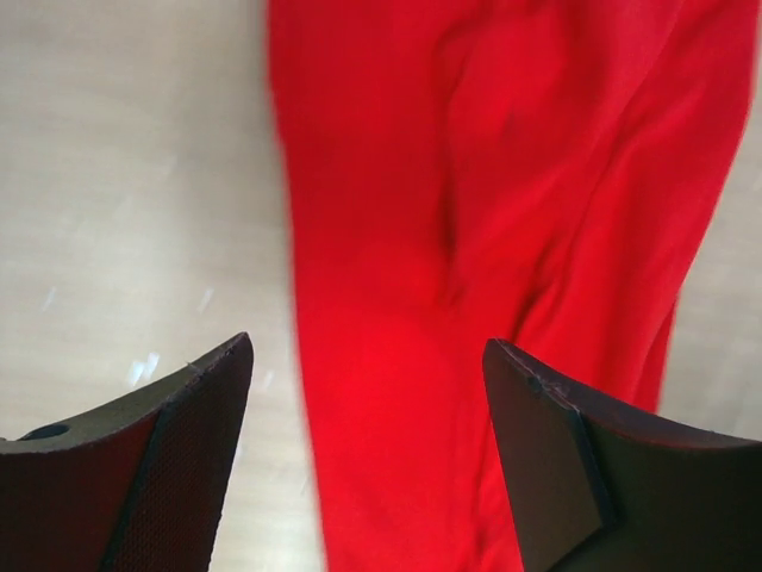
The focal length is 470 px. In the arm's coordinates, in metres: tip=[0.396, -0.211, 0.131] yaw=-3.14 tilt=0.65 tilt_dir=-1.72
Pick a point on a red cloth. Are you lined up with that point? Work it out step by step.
Red cloth: at (506, 167)
Spot straight below the gripper: (350, 275)
Error right in the image ≈ 0.081 m
Error up in the image ≈ 0.057 m
Image right, in the arm's axes = (cos(yaw), sin(yaw)) = (cos(-3.14), sin(-3.14)) = (-1.000, -0.002)
Image up, in the arm's axes = (-sin(yaw), cos(yaw)) = (0.002, -1.000)
Move = error right × image right + error up × image up = 0.081 × (-1.000, -0.002) + 0.057 × (0.002, -1.000) = (-0.081, -0.057) m
New position = tip + move = (0.396, -0.211) + (-0.081, -0.057) = (0.315, -0.268) m
Length of the move = √((-0.081)² + (-0.057)²) = 0.099 m
Lined up (within 0.02 m)? 0.099 ≥ 0.02, so no
